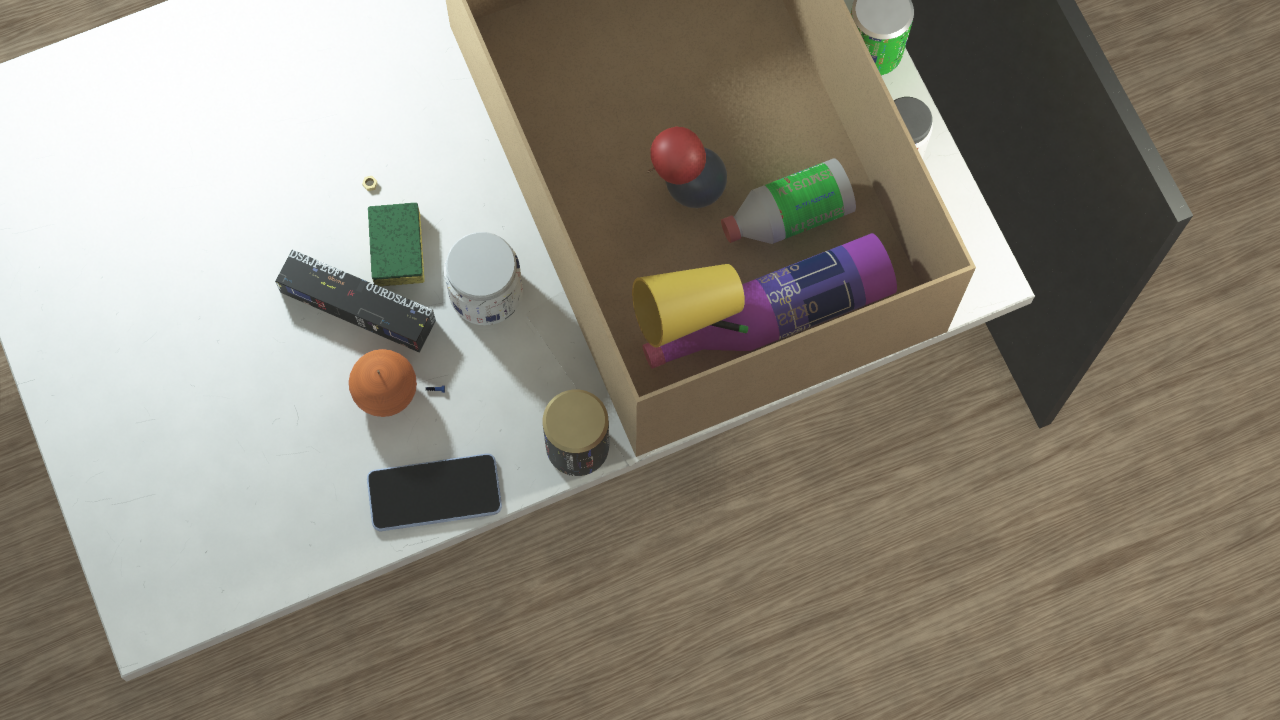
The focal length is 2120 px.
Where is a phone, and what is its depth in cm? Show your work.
Pixel: (434, 492)
Endpoints: (369, 501), (498, 482)
Span in pixels = √((498 - 369)² + (501 - 482)²) = 130 px
True span ≈ 14.9 cm
Depth = focal length × true span / span in pixels = 2120 × 14.9 / 130 = 243.0 cm
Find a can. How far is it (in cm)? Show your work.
Pixel: (576, 432)
Endpoints: (544, 432), (608, 432)
Span in pixels = 608 - 544 = 64 px
True span ≈ 7.1 cm
Depth = focal length × true span / span in pixels = 2120 × 7.1 / 64 = 235.2 cm
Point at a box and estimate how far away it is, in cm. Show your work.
Pixel: (355, 300)
Endpoints: (282, 269), (429, 332)
Span in pixels = √((429 - 282)² + (332 - 269)²) = 160 px
True span ≈ 19.1 cm
Depth = focal length × true span / span in pixels = 2120 × 19.1 / 160 = 253.1 cm
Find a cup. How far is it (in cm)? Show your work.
Pixel: (685, 301)
Endpoints: (636, 317), (737, 274)
Span in pixels = √((737 - 636)² + (317 - 274)²) = 110 px
True span ≈ 12.7 cm
Depth = focal length × true span / span in pixels = 2120 × 12.7 / 110 = 244.8 cm
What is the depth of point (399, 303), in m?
2.481
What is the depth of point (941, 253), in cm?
239.7
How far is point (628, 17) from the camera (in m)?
2.637
